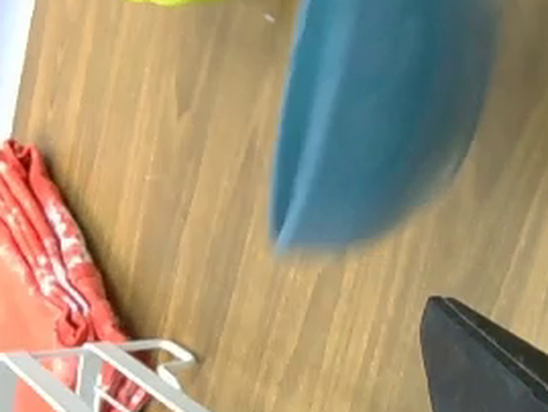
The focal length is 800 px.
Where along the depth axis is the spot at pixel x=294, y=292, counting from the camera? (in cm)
40 cm

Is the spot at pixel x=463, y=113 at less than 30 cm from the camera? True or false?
true

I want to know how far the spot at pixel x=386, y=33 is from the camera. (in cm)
19 cm

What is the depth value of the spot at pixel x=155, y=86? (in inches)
20 in

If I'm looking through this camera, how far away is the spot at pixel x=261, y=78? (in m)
0.43 m

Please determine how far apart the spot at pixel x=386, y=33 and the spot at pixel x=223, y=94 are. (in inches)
11 in

